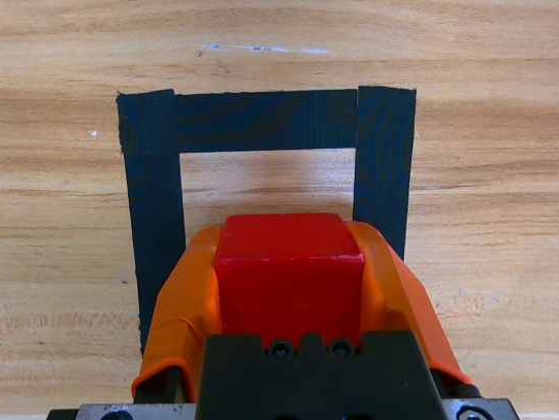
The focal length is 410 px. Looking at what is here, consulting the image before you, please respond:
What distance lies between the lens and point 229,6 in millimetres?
133

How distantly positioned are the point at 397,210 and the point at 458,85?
4.7 centimetres

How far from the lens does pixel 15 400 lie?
16.3 centimetres

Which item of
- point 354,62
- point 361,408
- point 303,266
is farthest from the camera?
point 354,62

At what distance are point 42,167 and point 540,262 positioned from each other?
18.8 centimetres

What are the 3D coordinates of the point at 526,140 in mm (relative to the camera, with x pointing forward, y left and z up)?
(146, -87, 24)

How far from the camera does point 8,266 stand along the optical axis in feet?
0.493

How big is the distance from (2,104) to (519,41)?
6.99 inches

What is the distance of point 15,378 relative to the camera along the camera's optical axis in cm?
16.1

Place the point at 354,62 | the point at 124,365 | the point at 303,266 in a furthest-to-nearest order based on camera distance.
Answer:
the point at 124,365, the point at 354,62, the point at 303,266

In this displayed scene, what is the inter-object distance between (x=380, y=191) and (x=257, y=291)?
63 mm

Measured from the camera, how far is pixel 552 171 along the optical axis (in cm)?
14.9

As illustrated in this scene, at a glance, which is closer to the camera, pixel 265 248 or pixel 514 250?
pixel 265 248

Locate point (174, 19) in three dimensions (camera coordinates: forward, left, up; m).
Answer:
(0.133, 0.035, 0.063)

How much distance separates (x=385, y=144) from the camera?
0.145m

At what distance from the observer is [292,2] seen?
0.437ft

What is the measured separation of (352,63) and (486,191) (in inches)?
2.63

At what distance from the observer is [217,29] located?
5.28 inches

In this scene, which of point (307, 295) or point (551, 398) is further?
point (551, 398)

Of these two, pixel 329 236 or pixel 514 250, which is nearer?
pixel 329 236

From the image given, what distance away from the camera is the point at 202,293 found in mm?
102

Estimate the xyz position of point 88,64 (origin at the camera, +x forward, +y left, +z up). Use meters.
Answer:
(0.135, 0.065, 0.050)

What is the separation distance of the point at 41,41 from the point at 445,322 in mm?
179
